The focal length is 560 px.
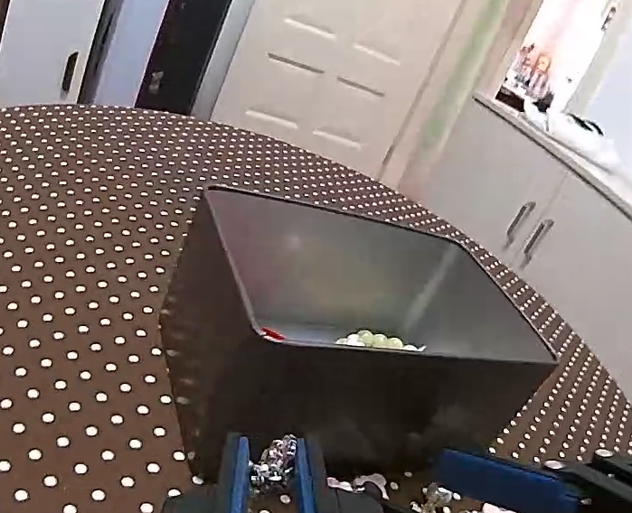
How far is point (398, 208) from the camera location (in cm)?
51.3

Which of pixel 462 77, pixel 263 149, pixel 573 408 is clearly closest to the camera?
pixel 573 408

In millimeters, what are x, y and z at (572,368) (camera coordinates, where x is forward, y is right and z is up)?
(392, 200, -82)

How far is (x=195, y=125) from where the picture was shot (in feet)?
1.590

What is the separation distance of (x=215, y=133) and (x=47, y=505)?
0.389 meters

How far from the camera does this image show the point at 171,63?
1.656 meters

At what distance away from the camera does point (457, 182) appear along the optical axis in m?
1.408

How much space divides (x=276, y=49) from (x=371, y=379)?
214.1 cm

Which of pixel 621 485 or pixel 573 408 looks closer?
pixel 621 485

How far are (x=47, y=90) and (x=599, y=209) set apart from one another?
1.450 m

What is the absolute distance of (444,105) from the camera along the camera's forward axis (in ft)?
8.245

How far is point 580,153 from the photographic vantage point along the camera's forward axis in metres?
1.332

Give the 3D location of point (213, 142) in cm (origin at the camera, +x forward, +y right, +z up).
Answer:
(46.5, -8.6, 9.9)

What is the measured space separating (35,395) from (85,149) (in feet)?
0.748

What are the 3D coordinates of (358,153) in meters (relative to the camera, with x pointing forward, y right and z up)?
(2.522, 0.198, 0.476)

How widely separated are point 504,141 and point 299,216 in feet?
3.845

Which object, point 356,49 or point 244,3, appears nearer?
point 244,3

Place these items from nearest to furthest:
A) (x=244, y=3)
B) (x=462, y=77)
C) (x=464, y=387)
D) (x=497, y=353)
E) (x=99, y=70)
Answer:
1. (x=464, y=387)
2. (x=497, y=353)
3. (x=99, y=70)
4. (x=244, y=3)
5. (x=462, y=77)

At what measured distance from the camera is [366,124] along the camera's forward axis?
8.039 ft

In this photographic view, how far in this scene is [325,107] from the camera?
234.1 cm

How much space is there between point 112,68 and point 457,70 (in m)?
1.553

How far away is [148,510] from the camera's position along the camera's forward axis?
0.163 metres
